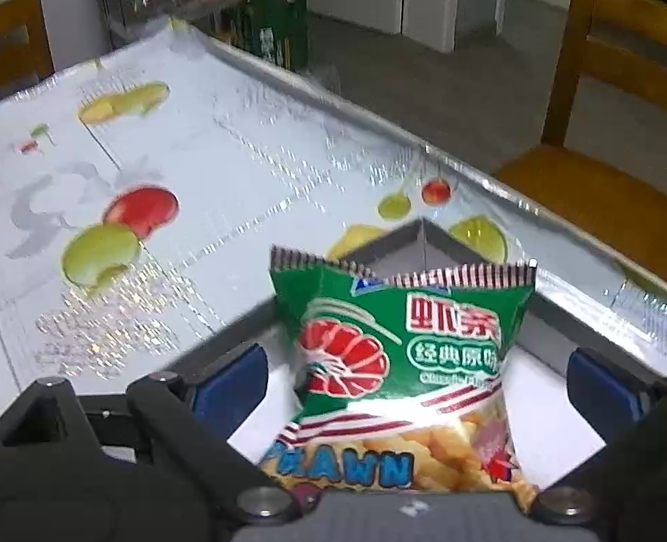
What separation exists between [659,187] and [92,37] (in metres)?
1.795

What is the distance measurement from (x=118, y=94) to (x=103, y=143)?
84 millimetres

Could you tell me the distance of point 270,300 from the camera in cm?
21.7

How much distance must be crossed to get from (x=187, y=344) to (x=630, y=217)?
774 millimetres

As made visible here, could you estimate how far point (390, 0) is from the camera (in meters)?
2.163

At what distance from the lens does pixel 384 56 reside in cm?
213.0

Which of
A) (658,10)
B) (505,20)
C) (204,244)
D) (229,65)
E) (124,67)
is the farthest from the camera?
(505,20)

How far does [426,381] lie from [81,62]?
140.9 centimetres

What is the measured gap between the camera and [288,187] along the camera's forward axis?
323 mm

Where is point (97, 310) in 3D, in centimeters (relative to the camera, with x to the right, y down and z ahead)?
(-13.3, 2.4, 26.6)

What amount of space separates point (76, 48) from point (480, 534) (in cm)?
145.9

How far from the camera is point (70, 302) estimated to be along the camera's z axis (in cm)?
27.1

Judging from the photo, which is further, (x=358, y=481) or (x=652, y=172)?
(x=652, y=172)

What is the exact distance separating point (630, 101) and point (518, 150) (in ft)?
2.399

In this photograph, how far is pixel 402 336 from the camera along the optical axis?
152 mm

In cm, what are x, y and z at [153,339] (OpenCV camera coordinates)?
(-9.3, 3.6, 25.2)

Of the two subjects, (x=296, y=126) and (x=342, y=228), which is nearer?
(x=342, y=228)

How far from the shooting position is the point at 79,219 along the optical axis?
12.55 inches

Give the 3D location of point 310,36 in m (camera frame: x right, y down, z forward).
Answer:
(-0.139, -1.123, 2.303)

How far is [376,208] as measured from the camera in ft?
0.983

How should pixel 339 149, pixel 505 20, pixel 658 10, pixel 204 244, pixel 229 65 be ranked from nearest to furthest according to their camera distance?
pixel 204 244 < pixel 339 149 < pixel 229 65 < pixel 658 10 < pixel 505 20

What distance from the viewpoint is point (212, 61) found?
442mm

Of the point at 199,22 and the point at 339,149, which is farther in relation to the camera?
the point at 199,22
